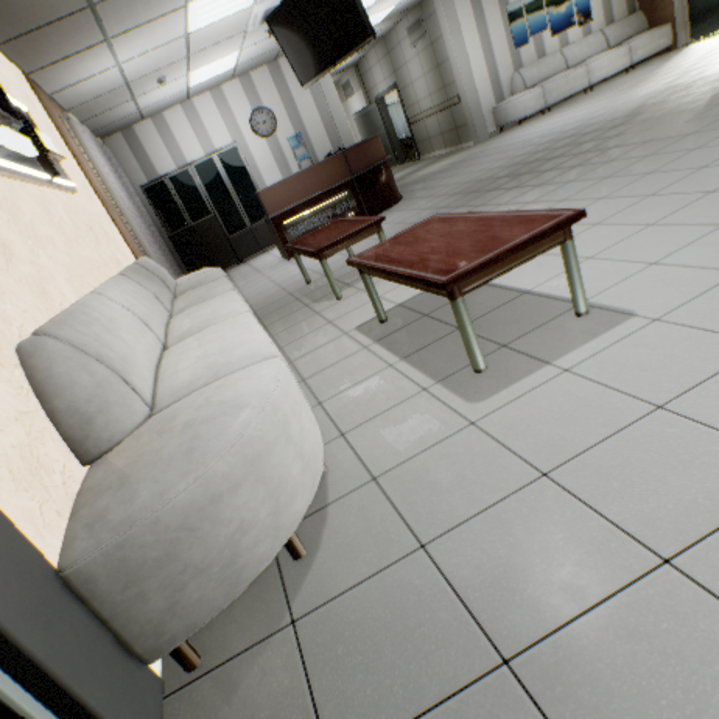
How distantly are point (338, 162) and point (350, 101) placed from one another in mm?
11980

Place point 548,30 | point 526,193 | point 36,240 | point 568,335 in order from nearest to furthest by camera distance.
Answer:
point 568,335, point 36,240, point 526,193, point 548,30

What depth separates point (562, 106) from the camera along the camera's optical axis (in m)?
12.4

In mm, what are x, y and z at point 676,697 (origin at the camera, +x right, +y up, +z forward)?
(665, -712, 995)

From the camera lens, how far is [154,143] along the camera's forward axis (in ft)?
35.4

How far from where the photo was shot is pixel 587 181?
5.19 meters

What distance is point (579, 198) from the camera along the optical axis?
15.6ft

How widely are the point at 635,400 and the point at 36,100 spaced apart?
21.8ft

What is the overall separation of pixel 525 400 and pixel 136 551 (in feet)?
5.38

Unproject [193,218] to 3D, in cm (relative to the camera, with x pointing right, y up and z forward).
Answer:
(-352, 293, 1082)

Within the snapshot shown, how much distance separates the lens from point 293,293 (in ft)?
20.6

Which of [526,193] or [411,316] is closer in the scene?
[411,316]

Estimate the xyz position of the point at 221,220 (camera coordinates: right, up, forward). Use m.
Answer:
(-2.98, 2.94, 11.00)

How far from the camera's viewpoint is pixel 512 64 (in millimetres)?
12747

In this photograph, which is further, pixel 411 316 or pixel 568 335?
pixel 411 316

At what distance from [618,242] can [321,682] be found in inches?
127

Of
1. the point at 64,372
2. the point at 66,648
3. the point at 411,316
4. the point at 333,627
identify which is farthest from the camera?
the point at 411,316

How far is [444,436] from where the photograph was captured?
7.20 feet

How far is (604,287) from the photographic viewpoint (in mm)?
2895

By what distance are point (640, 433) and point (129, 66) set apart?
8.04 meters

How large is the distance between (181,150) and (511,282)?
380 inches

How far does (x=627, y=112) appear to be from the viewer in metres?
7.81
